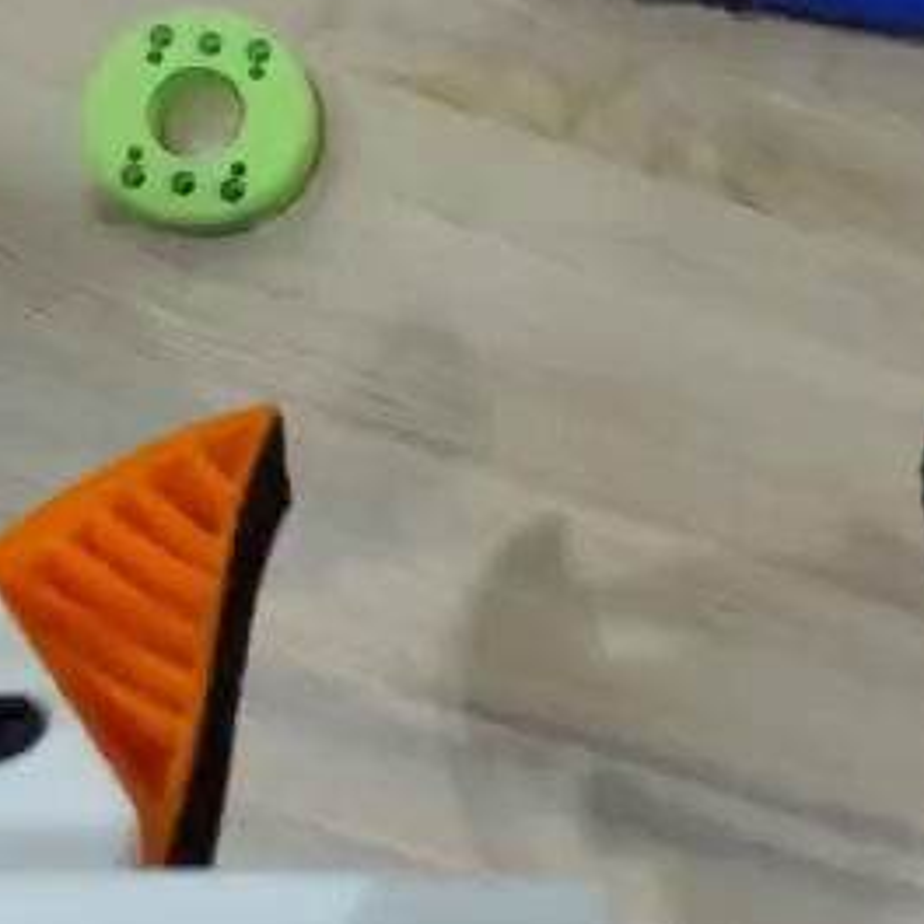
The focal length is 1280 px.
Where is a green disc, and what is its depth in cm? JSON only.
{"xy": [215, 190], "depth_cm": 49.6}
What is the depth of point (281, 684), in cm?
49.3
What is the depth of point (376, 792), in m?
0.490
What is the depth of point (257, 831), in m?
0.485
